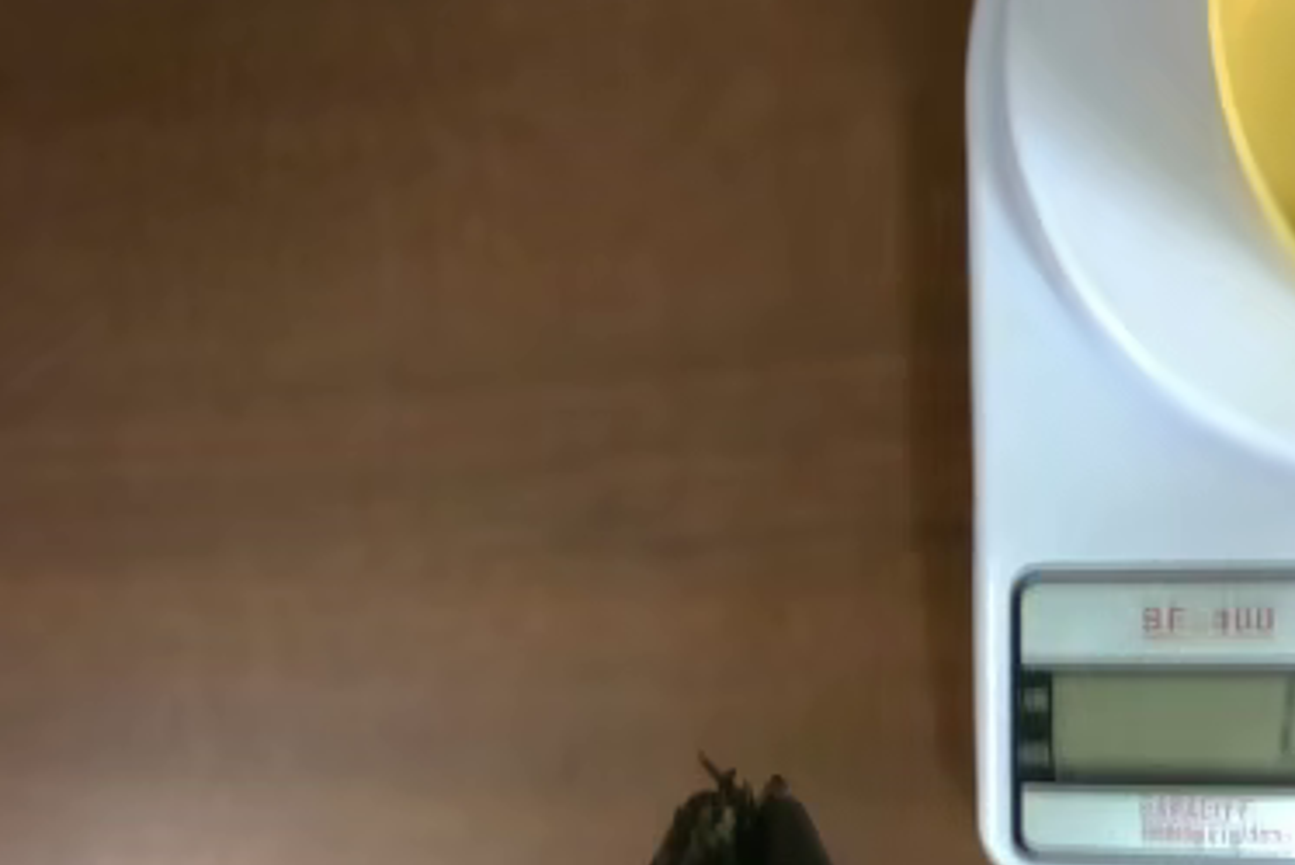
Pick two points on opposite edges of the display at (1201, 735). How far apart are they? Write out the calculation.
Real size: about 1.8 cm
Opposite edges: (1201, 675), (1201, 772)
Apparent size = 772 - 675 = 97 px
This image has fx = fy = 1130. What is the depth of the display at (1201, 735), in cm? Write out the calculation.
Distance from the camera = focal length * real size / apparent size = 1130 * 1.8 / 97 = 21.0 cm
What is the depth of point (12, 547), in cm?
25.9
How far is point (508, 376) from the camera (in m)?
0.240
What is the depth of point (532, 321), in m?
0.239
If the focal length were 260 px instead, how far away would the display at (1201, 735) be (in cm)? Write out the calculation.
Distance from the camera = focal length * real size / apparent size = 260 * 1.8 / 97 = 4.8 cm
